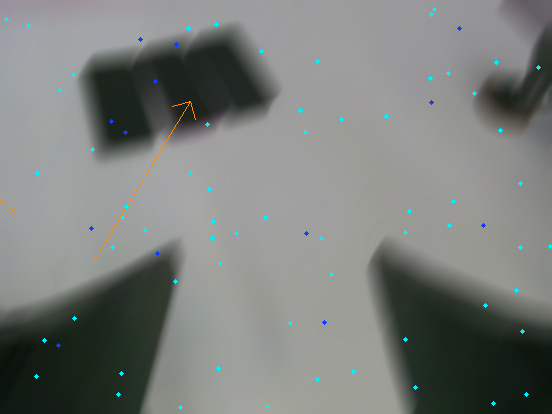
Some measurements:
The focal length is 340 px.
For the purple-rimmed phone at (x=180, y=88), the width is 2.8 in.
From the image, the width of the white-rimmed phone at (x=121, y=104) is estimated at 2.7 in.
